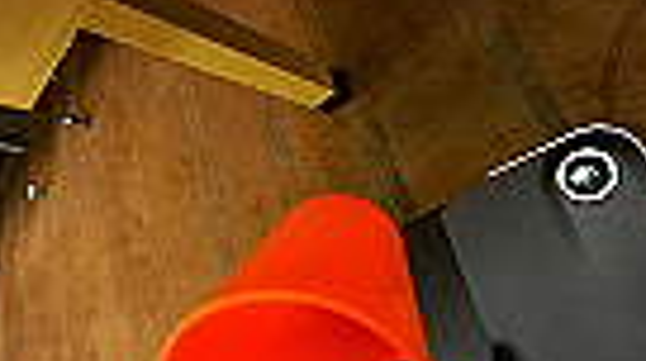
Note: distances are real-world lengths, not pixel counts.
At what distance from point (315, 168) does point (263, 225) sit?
24.6cm

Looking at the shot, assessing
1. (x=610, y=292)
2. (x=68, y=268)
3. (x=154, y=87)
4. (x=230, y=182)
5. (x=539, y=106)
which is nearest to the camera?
(x=610, y=292)

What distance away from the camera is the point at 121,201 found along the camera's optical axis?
1.84 metres

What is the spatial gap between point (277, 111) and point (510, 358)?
3.029 feet

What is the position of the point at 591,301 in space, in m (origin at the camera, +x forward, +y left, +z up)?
(0.397, -0.261, -0.118)

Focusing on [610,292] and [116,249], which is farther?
[116,249]

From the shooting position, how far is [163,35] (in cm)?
71.7

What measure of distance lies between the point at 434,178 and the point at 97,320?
169.9 centimetres

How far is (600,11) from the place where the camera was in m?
0.69

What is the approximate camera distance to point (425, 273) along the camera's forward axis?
1.875 feet

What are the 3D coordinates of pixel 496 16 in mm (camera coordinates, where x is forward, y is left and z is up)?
(813, -333, 315)

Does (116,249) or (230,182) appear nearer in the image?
(230,182)

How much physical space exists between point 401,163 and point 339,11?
44.1 centimetres

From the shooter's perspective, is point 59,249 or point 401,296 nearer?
point 401,296

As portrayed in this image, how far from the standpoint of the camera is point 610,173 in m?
0.41

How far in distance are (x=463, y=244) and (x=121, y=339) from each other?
1.66 meters

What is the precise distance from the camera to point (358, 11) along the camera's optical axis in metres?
1.05

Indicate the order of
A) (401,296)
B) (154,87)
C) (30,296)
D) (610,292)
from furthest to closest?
(30,296) > (154,87) > (610,292) > (401,296)

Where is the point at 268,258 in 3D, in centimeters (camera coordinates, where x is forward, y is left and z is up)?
(14.4, 1.8, -2.6)

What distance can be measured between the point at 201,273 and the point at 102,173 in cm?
91.6

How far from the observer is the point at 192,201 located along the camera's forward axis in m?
1.47

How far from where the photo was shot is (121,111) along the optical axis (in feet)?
6.33

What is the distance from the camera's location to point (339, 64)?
1071 mm
